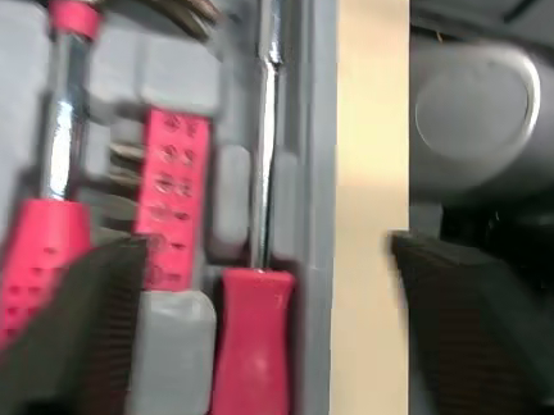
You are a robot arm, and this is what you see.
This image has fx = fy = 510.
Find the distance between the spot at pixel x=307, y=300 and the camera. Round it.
The spot at pixel x=307, y=300 sits about 14 centimeters away.
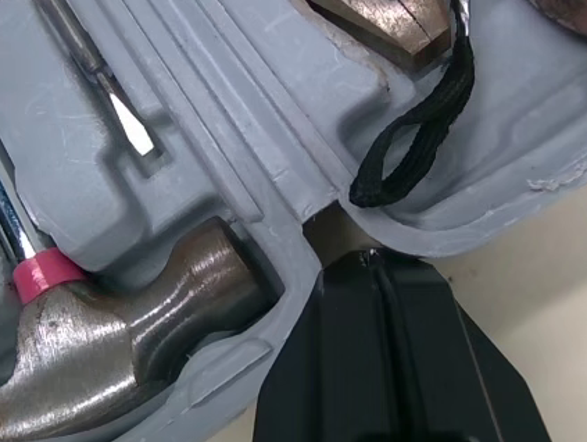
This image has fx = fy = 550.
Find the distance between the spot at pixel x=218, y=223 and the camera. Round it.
The spot at pixel x=218, y=223 sits about 10 centimeters away.
